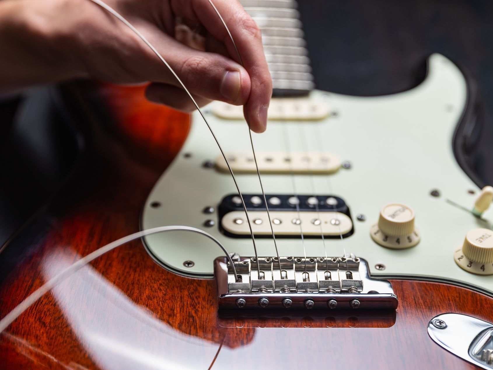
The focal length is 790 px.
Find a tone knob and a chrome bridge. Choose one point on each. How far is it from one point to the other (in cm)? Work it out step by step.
Tone knob: at (481, 252), depth: about 39.2 cm
Chrome bridge: at (301, 284), depth: about 37.4 cm
Gap in the image plane: about 9.0 cm
Depth gap = 39.2 - 37.4 = 1.8 cm
Total distance = sqrt(gap in the image plane^2 + depth gap^2) = sqrt(9.0^2 + 1.8^2) = 9.2 cm
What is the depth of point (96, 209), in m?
0.433
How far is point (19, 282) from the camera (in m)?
0.385
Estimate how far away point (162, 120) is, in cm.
51.3
